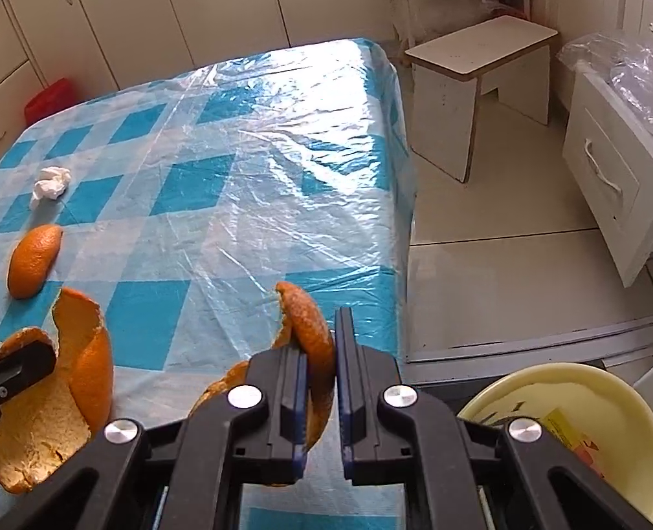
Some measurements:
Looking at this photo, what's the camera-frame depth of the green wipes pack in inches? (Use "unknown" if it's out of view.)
unknown
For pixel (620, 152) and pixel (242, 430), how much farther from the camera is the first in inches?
15.1 inches
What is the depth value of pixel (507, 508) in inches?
2.3 inches
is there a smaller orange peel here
yep
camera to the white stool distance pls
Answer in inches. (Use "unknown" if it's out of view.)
25.3 inches
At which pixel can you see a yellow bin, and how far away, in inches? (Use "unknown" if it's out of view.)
(582, 424), 12.8 inches
